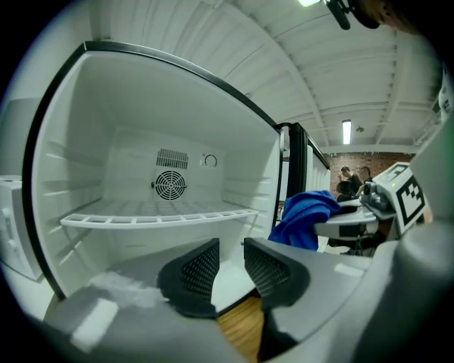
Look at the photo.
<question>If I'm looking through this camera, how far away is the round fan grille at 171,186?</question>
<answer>27.3 cm</answer>
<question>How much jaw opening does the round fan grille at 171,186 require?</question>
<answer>8.0 cm</answer>
